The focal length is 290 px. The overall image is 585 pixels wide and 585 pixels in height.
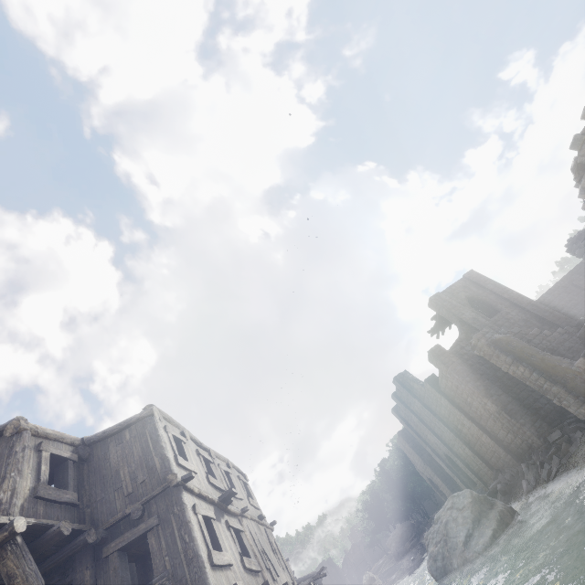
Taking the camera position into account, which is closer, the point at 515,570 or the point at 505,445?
the point at 515,570

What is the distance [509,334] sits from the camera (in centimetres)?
1959

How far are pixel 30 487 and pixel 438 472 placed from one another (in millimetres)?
46268

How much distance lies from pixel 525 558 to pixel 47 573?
758 inches

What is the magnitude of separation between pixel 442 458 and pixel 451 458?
4.93ft

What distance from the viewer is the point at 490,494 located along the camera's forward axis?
24281 mm

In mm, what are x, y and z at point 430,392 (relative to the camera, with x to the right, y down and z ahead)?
(13404, 9688, 28312)

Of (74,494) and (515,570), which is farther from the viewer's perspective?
(515,570)

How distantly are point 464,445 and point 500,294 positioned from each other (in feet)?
48.5

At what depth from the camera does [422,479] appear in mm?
48750

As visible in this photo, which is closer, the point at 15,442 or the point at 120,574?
the point at 120,574

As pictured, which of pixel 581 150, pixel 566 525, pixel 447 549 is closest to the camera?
pixel 581 150

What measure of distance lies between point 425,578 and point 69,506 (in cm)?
3805

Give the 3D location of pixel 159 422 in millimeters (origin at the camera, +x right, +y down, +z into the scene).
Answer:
(-4291, 4203, 9438)

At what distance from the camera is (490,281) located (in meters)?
28.5

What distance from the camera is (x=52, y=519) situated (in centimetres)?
672

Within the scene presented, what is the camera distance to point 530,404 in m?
20.7

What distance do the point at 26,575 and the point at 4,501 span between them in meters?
1.49

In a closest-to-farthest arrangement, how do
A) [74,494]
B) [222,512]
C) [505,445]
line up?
1. [74,494]
2. [222,512]
3. [505,445]

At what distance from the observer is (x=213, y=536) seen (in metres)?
8.13

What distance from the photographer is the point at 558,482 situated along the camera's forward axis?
16672mm

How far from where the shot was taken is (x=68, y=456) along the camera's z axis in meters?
8.29

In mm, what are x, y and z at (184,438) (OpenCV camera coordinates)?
(-3920, 5276, 10586)
